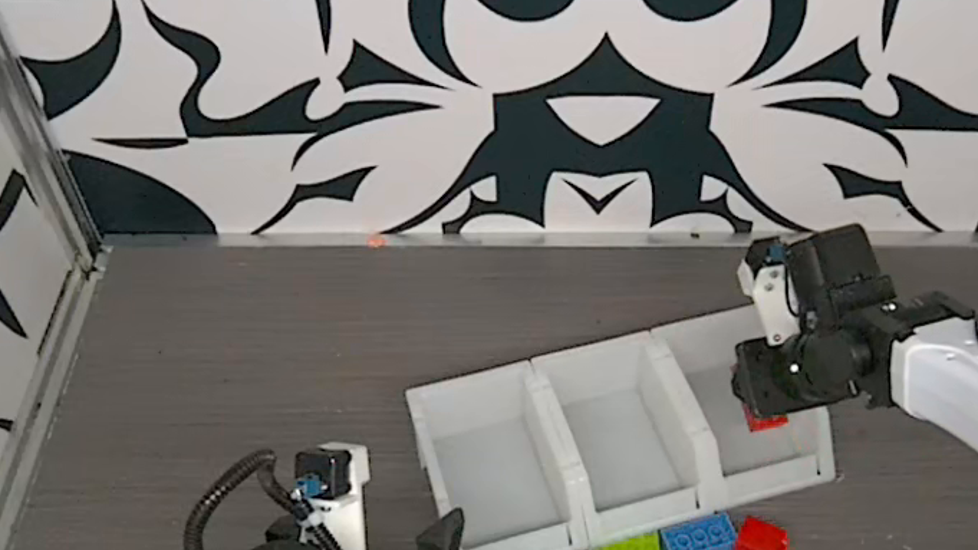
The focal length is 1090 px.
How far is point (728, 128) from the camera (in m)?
1.179
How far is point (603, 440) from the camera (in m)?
1.058
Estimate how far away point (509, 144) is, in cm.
118.0
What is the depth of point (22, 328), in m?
1.159
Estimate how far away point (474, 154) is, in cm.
120.0
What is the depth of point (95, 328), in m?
1.209
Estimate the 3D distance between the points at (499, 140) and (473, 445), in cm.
34.5
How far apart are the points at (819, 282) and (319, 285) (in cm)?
63.5
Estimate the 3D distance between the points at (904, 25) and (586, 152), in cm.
34.7
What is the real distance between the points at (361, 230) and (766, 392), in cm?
57.2
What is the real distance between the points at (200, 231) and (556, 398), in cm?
51.5
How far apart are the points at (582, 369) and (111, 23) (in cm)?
57.5
